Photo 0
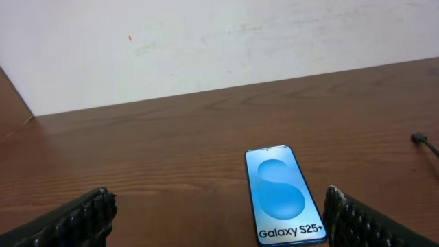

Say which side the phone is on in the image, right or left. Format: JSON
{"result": "right"}

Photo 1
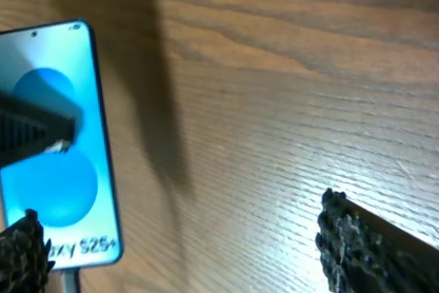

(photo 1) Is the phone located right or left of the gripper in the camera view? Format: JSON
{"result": "left"}

